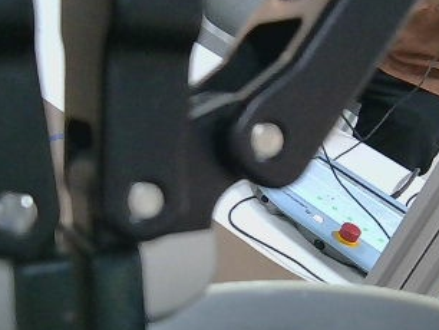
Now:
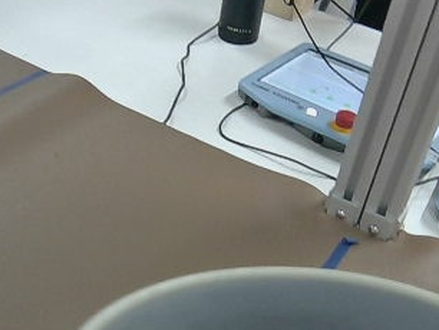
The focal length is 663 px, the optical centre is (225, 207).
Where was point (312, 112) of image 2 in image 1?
[318, 219]
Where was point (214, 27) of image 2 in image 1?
hidden
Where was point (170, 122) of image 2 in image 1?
hidden
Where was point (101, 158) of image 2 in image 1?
hidden
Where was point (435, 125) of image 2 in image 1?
out of view
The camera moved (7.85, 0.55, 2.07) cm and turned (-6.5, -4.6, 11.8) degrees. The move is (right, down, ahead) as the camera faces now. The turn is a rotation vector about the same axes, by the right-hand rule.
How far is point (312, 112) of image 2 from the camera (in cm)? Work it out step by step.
Match in image 1: (318, 219)
Lens distortion: small
With the camera's turn undone = (318, 219) rotated by (6.5, 4.6, -11.8) degrees = (366, 118)
Shift in x = 366 - 312 = 54 px
Pixels from centre = 366 - 225 = 141 px
Depth = (focal length * move right - pixels from centre * move ahead) / shift = (663 * 7.85 - 141 * 2.07) / 54 = (5204.55 - 291.87) / 54 = 4912.68 / 54 = 91.0 cm
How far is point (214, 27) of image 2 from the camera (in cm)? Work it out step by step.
Match in image 1: hidden, so can't triangulate
Depth ~ 116.4 cm
